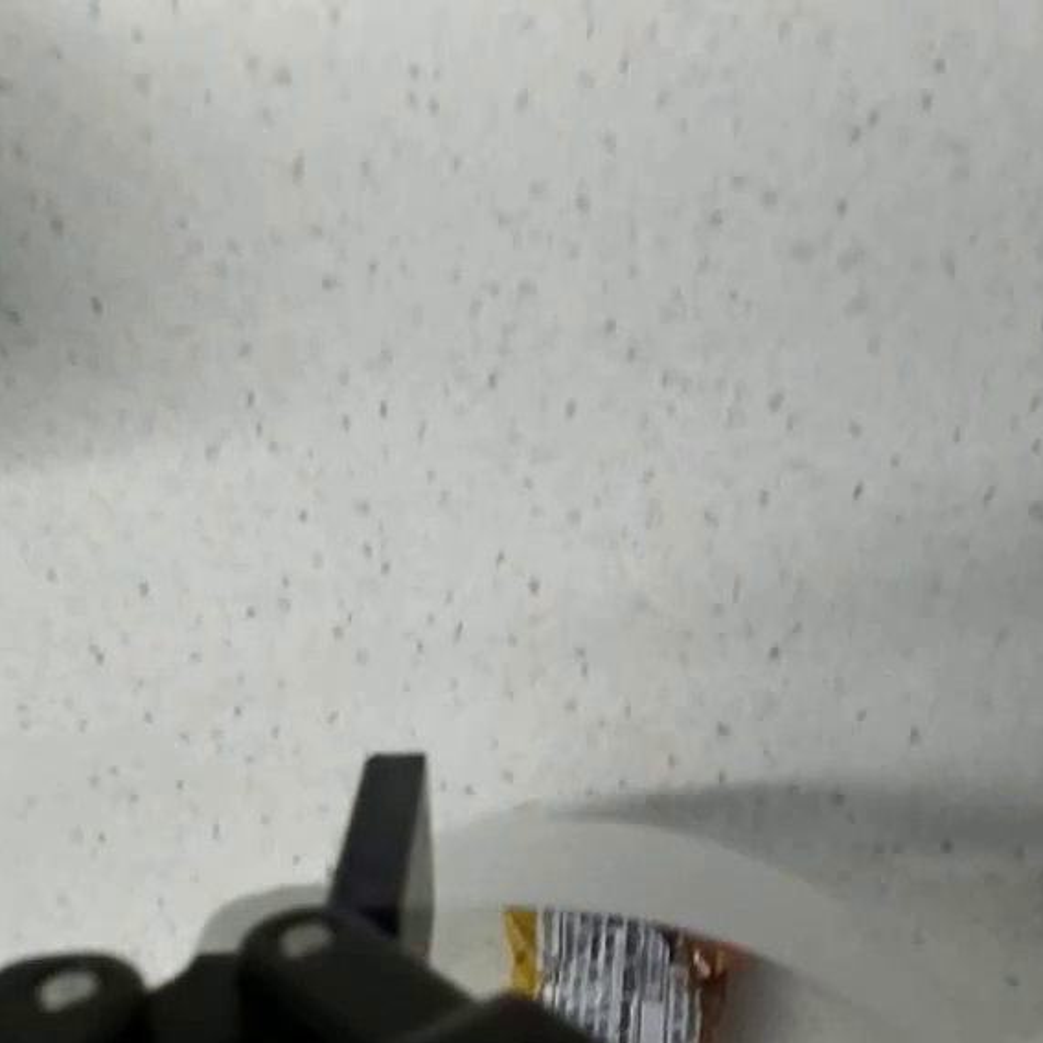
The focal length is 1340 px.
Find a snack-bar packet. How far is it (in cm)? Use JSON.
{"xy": [622, 972], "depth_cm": 28.1}
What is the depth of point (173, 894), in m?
0.324
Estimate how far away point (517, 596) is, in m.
0.283
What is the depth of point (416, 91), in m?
0.253
